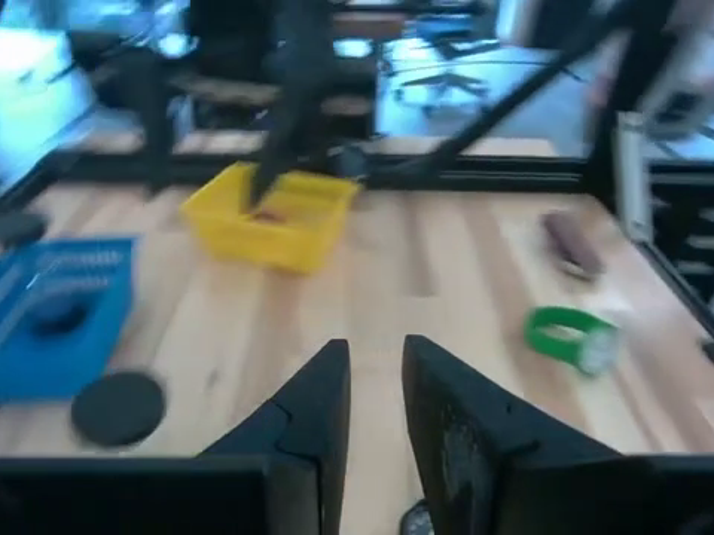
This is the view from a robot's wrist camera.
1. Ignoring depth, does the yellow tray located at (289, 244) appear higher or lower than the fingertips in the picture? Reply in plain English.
The yellow tray located at (289, 244) is higher in the picture.
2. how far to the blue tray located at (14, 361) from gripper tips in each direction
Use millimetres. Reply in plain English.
Go 223 mm left, 107 mm down and 178 mm forward.
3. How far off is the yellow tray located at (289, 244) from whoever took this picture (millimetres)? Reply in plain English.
Estimated at 458 mm.
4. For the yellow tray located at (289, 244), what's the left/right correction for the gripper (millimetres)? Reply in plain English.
For the yellow tray located at (289, 244): 56 mm left.
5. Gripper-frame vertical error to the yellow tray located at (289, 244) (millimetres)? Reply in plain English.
For the arm to point straight at the yellow tray located at (289, 244), its up/down shift in the end effector's frame is 76 mm down.
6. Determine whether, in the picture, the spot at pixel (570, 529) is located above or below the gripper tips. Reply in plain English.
In the picture, the spot at pixel (570, 529) is below the gripper tips.
